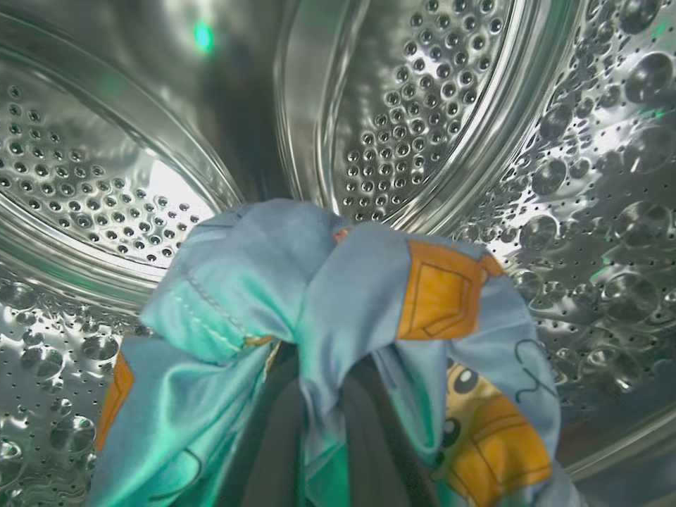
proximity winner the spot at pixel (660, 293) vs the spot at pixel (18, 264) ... The spot at pixel (660, 293)
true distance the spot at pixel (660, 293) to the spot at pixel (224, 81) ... 11.0 in
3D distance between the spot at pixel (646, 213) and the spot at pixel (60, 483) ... 14.1 in
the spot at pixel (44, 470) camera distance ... 7.0 in
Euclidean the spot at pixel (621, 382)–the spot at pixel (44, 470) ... 12.5 in
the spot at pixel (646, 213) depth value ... 7.5 in
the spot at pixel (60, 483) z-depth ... 7.0 in
